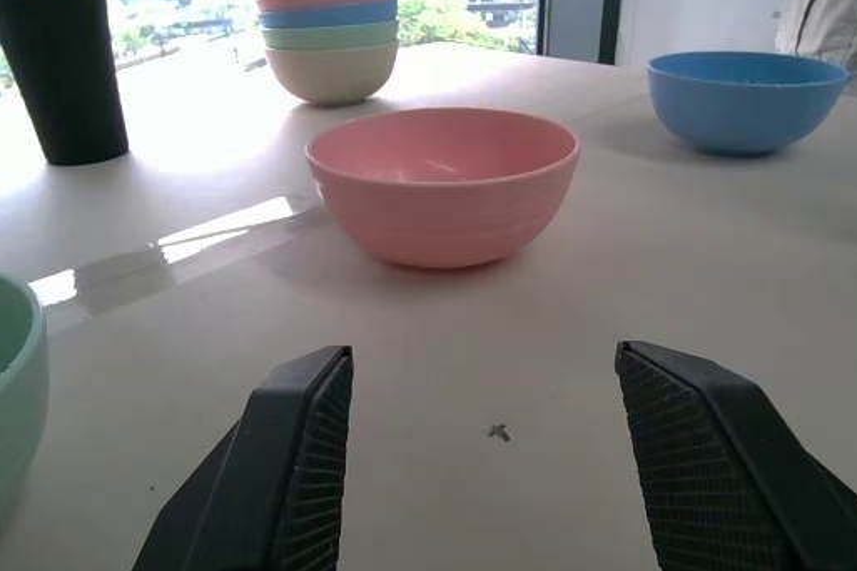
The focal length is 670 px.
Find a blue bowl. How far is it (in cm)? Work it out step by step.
Location: (371, 12)
Endpoints: (261, 24), (396, 9)
Size in the image = √((396 - 261)² + (24 - 9)²) = 136 px
Real size ≈ 11.7 cm
Distance from the camera = focal length × real size / size in the image = 670 × 11.7 / 136 = 57.6 cm
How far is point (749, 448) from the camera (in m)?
0.069
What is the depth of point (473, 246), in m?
0.293
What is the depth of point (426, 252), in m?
0.299
